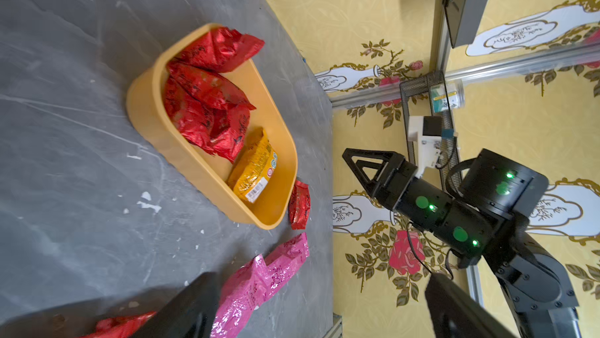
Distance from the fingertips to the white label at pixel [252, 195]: 28 centimeters.
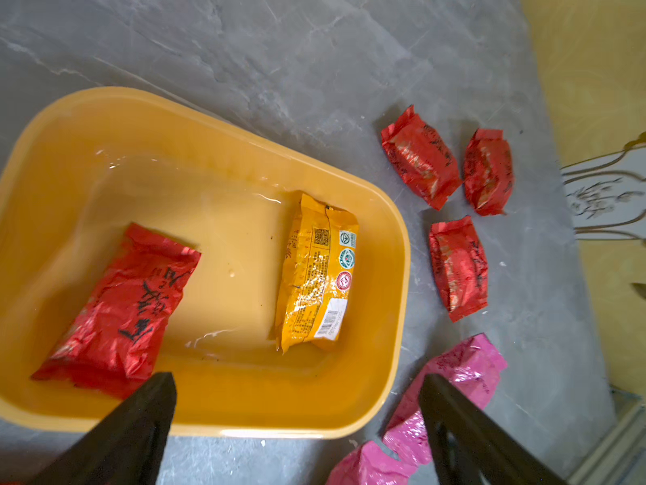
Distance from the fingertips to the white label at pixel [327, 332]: 13 centimeters.
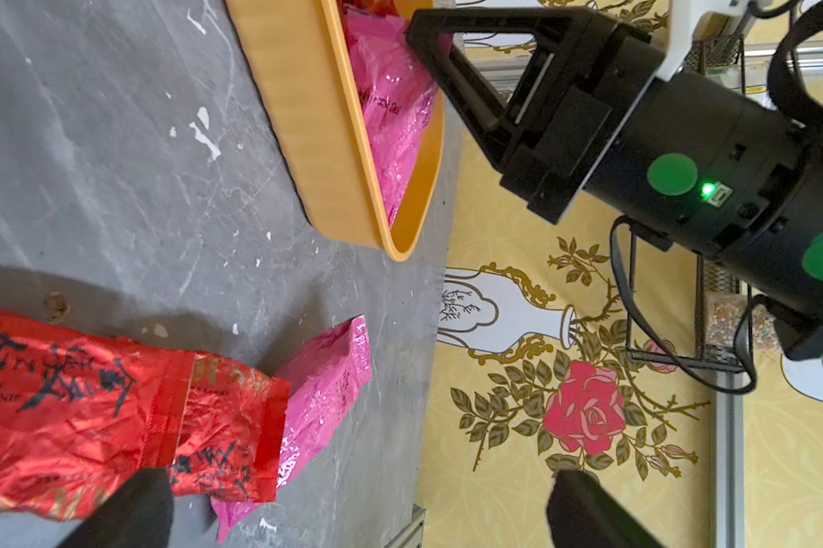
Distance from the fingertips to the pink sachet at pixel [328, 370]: 19 centimeters.
